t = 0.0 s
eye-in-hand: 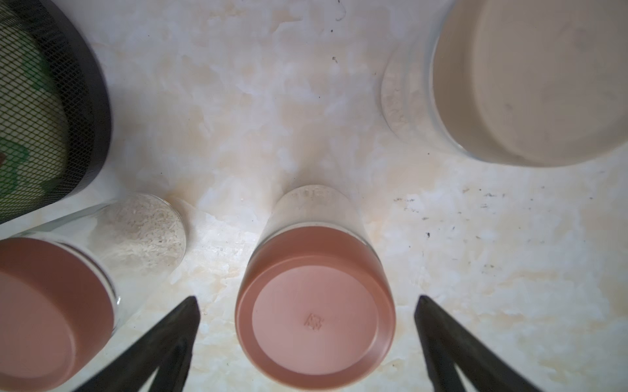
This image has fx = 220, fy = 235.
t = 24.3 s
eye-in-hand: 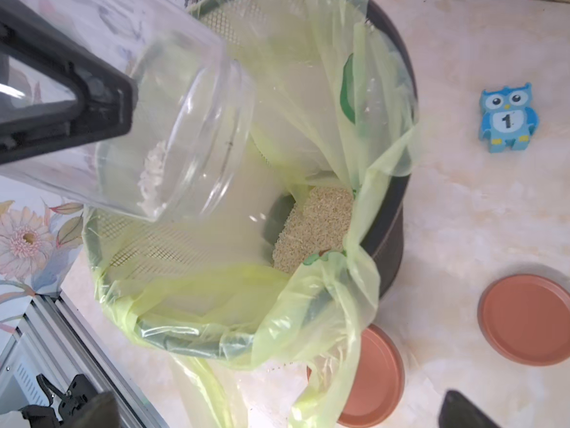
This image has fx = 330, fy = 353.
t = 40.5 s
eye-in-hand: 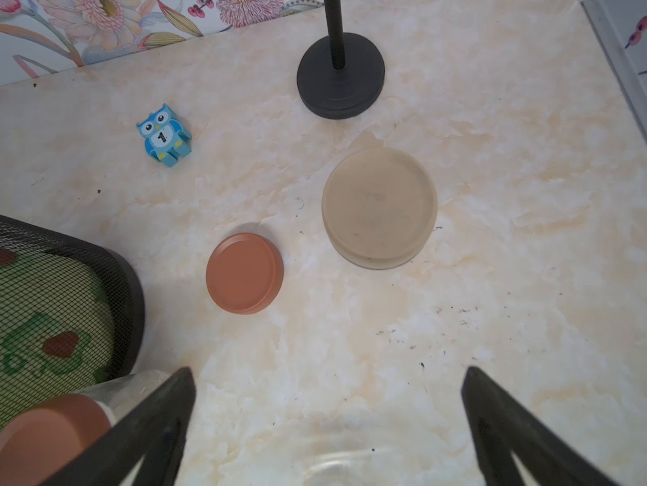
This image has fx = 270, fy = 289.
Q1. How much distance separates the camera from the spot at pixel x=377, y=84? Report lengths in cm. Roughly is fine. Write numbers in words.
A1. Thirty-three centimetres.

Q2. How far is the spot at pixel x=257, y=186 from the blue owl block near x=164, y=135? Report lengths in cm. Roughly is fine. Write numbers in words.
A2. Fourteen centimetres.

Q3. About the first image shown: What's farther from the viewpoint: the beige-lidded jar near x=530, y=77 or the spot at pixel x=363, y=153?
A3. The spot at pixel x=363, y=153.

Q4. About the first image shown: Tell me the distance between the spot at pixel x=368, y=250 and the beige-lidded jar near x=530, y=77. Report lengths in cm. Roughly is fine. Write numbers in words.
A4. Nine centimetres.

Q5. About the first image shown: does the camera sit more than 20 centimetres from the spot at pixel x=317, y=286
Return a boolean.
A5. False

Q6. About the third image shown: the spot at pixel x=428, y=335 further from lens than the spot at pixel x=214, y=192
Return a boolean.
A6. False

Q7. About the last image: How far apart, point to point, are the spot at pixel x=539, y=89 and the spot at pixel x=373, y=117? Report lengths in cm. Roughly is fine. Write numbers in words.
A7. Twenty centimetres.

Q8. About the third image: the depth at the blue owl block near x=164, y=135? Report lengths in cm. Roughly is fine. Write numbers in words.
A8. Thirty-five centimetres.

